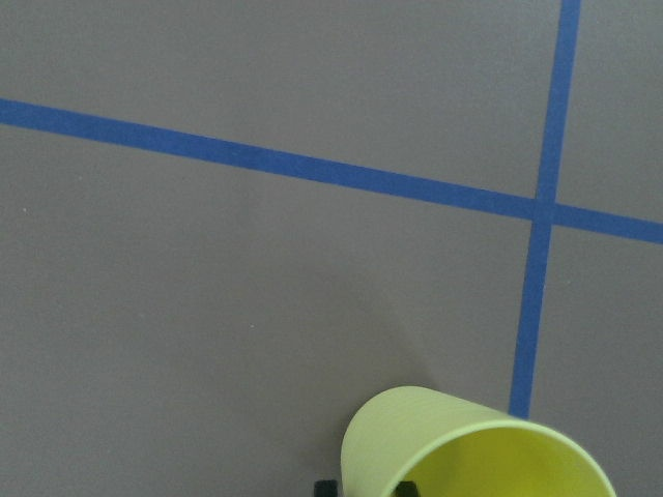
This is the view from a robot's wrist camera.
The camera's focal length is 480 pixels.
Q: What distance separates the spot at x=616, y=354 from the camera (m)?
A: Somewhere near 0.222 m.
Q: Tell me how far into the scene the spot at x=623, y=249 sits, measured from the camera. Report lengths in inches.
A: The spot at x=623, y=249 sits about 8.8 in away.
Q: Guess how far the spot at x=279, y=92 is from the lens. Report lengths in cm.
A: 20.3 cm.
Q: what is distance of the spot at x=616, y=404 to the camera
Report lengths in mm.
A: I'd say 222 mm.
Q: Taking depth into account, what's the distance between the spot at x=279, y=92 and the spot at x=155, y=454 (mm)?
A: Roughly 155 mm.
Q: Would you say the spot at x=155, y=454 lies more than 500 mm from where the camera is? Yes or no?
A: no
